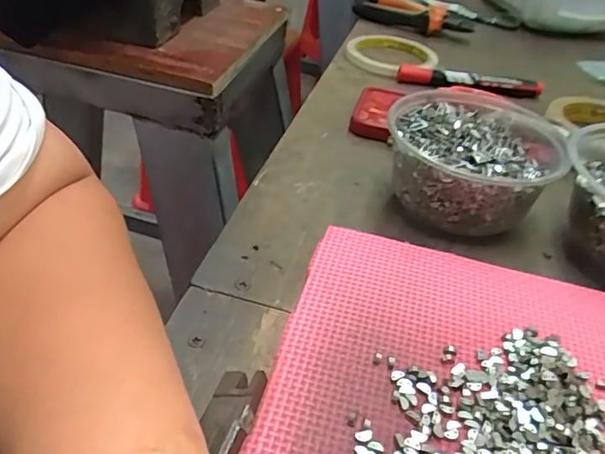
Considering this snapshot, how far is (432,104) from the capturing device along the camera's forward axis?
0.38 metres

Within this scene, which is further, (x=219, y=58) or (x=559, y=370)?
(x=219, y=58)

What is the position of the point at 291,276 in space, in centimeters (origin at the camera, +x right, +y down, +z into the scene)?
(-0.6, 2.8, 31.4)

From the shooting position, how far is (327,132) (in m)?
0.44

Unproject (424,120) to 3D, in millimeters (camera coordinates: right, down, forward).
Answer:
(79, -70, 357)

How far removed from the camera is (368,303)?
0.912 ft

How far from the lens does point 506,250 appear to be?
1.172 feet

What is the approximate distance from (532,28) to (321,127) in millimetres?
426

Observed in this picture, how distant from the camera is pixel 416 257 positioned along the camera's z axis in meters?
0.32

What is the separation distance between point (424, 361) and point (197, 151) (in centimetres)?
45.4

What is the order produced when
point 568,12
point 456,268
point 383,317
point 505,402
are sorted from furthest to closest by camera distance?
point 568,12
point 456,268
point 383,317
point 505,402

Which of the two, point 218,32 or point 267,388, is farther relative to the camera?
point 218,32

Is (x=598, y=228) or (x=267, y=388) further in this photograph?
(x=598, y=228)

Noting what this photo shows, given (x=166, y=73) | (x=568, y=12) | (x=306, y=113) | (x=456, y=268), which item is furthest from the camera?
(x=568, y=12)

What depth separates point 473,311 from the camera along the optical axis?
283mm

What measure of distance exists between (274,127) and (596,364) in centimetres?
69.7

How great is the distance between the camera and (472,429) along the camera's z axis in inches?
8.93

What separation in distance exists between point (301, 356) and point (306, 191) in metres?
0.16

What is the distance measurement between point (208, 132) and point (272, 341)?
399mm

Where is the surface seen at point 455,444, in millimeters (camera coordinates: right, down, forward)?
(62, 88, 222)

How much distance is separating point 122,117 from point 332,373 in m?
0.50

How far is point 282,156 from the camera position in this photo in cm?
41.3

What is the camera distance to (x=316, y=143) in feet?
1.42
